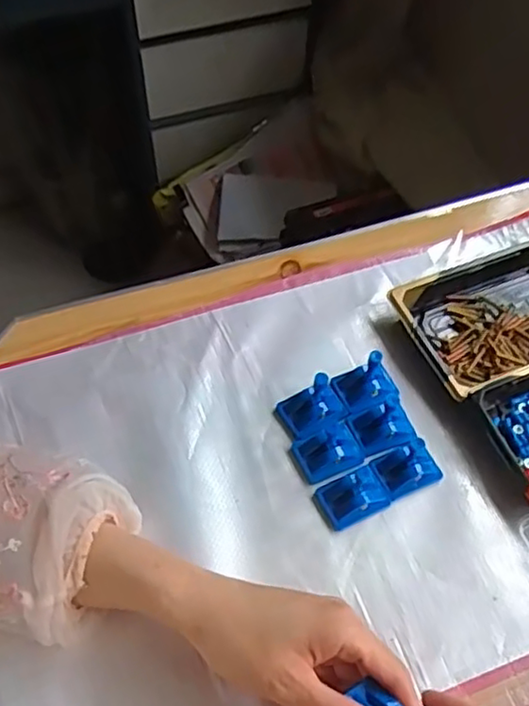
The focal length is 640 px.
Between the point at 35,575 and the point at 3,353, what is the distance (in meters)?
0.23

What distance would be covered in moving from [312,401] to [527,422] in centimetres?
16.1

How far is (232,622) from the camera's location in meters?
0.33

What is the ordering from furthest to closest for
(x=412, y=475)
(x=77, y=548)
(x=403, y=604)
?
1. (x=412, y=475)
2. (x=403, y=604)
3. (x=77, y=548)

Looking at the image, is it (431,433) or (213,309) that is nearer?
(431,433)

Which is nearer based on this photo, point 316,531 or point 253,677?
point 253,677

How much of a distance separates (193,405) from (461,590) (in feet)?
0.75

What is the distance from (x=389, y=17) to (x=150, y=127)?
0.46m

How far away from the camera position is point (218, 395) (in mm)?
488

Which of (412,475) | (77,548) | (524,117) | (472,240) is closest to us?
(77,548)

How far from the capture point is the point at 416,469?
44.2 cm

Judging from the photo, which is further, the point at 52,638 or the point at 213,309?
the point at 213,309

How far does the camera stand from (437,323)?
55.0 cm

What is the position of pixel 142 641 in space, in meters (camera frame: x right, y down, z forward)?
(-0.076, 0.181, 0.379)

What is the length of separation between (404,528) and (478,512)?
0.178 feet

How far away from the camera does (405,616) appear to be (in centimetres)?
39.6

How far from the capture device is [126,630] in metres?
0.38

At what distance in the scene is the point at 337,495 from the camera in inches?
17.06

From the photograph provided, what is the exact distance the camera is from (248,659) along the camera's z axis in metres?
0.32

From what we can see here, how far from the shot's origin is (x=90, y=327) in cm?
52.4

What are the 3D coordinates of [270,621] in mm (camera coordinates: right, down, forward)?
(3, 144, 326)

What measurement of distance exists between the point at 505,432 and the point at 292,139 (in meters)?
0.90

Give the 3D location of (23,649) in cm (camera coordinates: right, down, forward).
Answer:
(-14.9, 18.3, 37.2)
